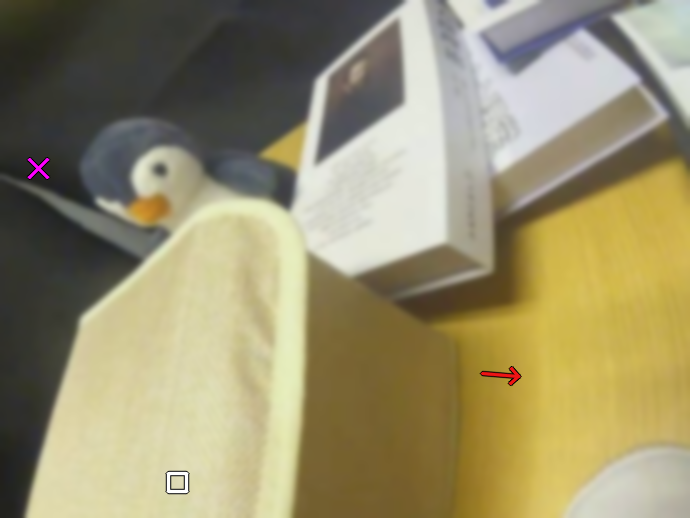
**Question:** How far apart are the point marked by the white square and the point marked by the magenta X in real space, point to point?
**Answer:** 100.1 cm

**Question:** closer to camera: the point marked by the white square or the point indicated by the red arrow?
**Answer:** The point marked by the white square

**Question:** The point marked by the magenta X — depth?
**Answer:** 88.3 cm

